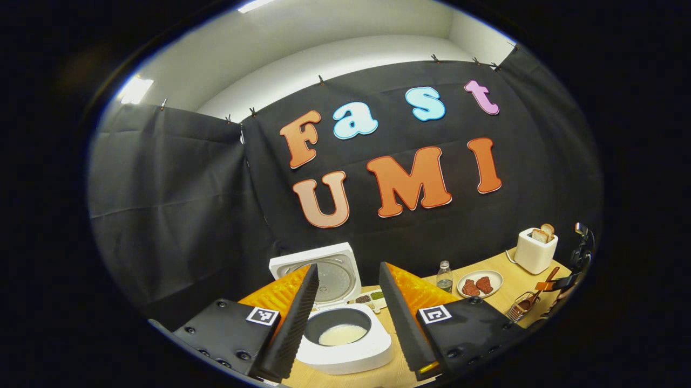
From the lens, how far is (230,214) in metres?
0.781

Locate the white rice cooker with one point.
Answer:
[345, 353]

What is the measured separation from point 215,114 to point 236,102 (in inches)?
10.18

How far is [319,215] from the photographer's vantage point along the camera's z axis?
0.935m

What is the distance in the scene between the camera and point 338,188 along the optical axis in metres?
0.864

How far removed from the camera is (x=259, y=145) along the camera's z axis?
103.6cm

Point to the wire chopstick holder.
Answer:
[521, 306]

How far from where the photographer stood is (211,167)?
0.747 m

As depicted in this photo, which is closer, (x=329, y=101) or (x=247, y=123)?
(x=329, y=101)

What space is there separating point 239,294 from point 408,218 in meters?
0.961

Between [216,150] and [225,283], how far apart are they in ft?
2.824

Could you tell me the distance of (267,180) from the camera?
3.377 feet

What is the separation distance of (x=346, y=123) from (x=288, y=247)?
3.020ft

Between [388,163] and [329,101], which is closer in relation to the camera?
[388,163]

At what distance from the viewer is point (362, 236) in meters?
0.861

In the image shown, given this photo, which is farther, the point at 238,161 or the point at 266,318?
the point at 238,161

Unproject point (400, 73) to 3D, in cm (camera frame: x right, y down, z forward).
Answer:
(32.2, -80.6, 71.2)

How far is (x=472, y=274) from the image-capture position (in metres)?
0.552

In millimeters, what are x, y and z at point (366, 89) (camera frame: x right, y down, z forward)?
(119, -675, 782)
